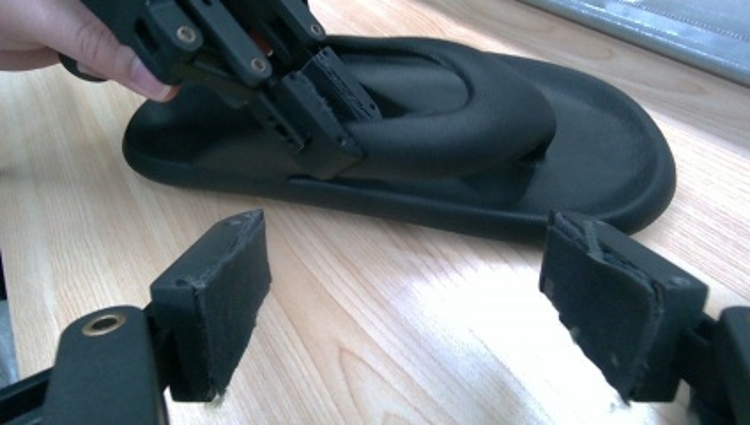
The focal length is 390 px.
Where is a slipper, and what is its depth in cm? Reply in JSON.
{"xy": [434, 133], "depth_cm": 13.9}
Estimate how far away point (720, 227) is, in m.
0.16
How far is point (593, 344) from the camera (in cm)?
7.9
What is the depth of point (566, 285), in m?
0.09
